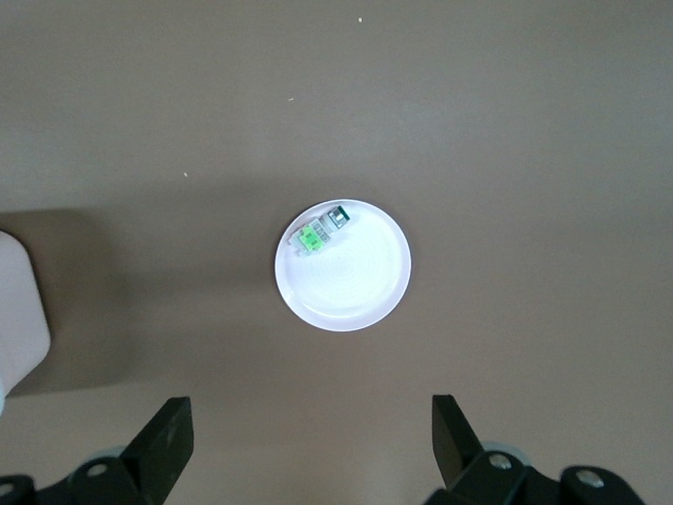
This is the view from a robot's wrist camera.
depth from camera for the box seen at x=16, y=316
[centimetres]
About 48.0 centimetres.
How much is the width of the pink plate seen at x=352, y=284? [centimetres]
Best guess: 18.6 centimetres.
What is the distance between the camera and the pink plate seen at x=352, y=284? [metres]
0.573 metres or so.
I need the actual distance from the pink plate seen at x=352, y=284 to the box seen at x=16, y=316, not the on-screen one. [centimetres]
About 41.6 centimetres, straight-line.
